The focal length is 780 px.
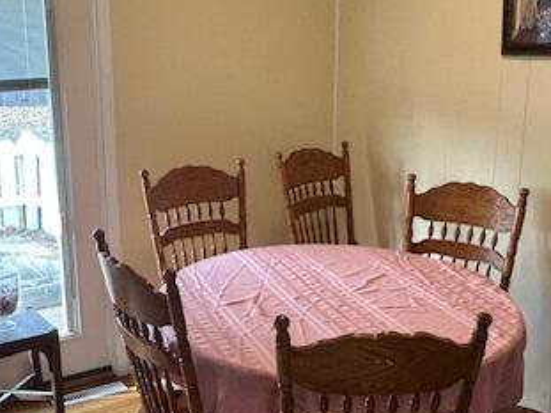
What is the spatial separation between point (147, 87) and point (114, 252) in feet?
2.44

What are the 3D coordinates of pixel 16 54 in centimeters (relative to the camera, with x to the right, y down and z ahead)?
(-102, -60, 309)

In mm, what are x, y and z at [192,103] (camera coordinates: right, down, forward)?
(-376, -463, 3535)

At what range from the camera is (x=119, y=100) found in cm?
334

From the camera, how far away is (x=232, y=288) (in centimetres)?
252

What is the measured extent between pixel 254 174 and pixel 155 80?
27.5 inches

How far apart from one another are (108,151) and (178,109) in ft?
1.22

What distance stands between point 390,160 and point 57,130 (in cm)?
151

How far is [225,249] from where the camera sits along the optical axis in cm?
366

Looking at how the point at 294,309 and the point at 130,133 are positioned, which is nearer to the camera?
the point at 294,309

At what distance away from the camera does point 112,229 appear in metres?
3.45

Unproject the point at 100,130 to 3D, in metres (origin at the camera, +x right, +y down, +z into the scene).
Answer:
(-0.75, -0.32, 3.32)

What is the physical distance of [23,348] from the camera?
295cm

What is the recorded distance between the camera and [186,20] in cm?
345

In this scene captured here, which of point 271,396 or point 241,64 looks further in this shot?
point 241,64

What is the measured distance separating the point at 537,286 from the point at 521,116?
666mm

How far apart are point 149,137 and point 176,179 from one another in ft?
1.08

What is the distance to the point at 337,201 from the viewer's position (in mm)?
3704

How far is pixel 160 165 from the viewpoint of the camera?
11.5 ft

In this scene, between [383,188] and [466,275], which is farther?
[383,188]

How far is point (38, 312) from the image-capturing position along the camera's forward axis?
10.8ft

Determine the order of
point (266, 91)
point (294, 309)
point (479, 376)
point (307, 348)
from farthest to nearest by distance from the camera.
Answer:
point (266, 91), point (294, 309), point (479, 376), point (307, 348)

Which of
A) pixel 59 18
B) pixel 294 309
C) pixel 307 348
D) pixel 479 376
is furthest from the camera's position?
pixel 59 18
